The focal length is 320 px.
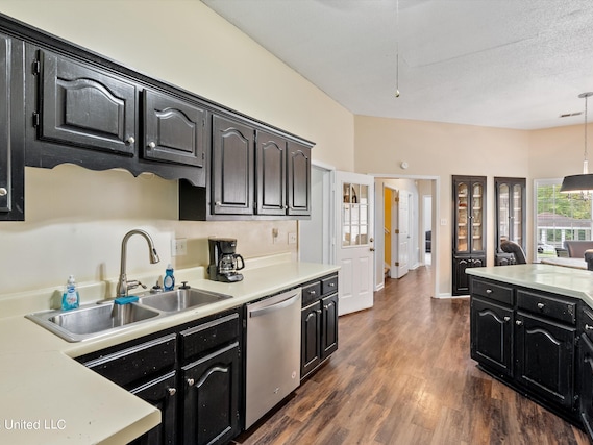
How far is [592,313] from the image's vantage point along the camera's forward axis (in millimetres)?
1822

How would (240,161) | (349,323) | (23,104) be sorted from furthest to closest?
(349,323) > (240,161) > (23,104)

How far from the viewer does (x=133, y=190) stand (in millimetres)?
2068

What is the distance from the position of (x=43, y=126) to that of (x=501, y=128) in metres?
6.66

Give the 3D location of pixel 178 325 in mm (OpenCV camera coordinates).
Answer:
(-580, 510, 1578)

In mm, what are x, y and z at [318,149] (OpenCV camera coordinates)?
(287, -940, 4063)

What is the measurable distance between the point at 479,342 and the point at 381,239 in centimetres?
327

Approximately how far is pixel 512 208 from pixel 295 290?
17.4 ft

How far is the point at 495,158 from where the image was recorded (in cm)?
567

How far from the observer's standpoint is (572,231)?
18.1 feet

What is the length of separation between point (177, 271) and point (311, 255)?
2349 mm

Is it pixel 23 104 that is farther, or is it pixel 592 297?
pixel 592 297

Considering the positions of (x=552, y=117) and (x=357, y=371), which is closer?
(x=357, y=371)

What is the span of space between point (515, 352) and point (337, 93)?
3506 mm

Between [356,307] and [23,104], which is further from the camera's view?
[356,307]

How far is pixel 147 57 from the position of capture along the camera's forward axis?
2135mm

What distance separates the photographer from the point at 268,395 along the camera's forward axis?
85.0 inches

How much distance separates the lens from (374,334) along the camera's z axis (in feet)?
12.4

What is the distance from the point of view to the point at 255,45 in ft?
10.00

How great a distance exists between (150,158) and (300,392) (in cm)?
206

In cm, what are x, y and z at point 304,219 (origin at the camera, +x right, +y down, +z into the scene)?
(9, -3, 331)

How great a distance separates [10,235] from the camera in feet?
5.17

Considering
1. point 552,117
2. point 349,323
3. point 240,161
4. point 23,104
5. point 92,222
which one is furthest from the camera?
point 552,117
